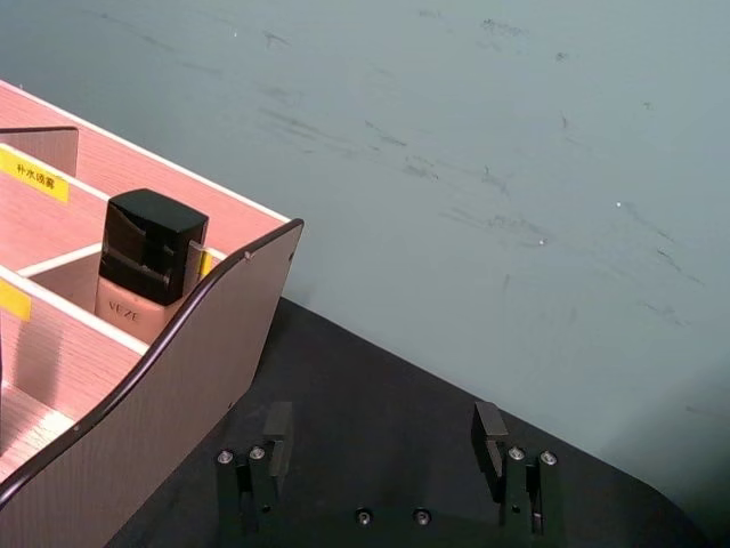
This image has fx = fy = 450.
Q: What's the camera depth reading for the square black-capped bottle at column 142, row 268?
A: Roughly 20.3 cm
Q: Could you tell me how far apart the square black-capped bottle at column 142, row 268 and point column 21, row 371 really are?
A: Roughly 7.8 cm
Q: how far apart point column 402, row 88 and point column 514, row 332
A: Roughly 23.4 cm
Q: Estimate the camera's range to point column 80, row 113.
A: Roughly 46.9 cm
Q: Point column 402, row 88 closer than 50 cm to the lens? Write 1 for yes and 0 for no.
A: 1
